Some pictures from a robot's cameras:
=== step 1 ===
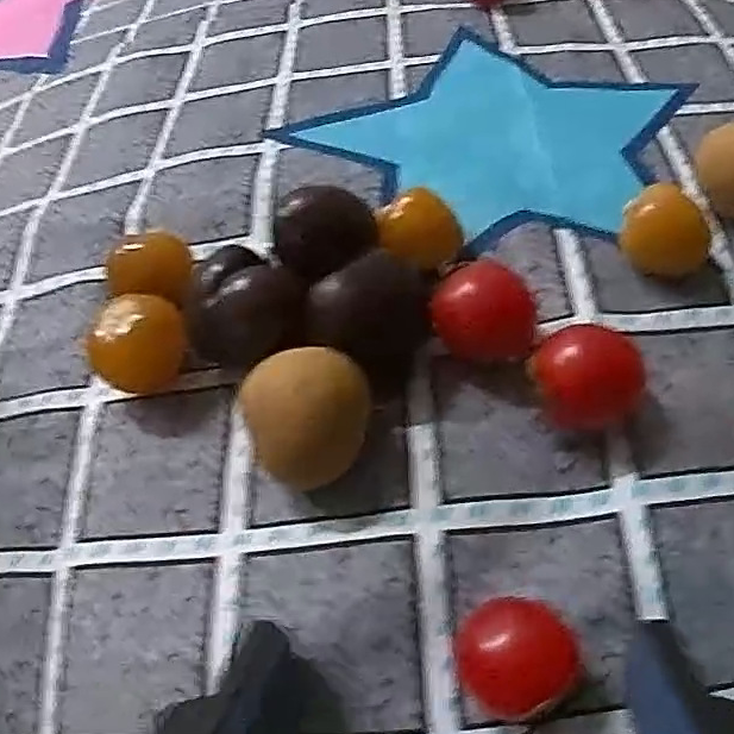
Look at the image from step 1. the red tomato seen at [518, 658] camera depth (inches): 4.3
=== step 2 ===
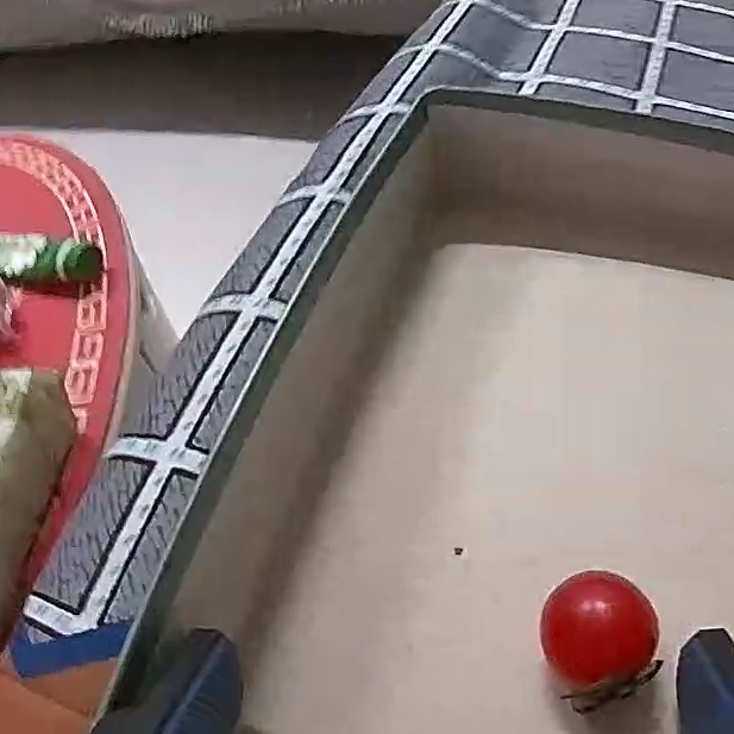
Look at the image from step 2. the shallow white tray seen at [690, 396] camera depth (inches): 6.1
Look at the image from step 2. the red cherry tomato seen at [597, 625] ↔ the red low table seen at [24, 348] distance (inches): 18.3
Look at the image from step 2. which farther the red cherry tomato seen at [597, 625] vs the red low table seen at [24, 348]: red low table
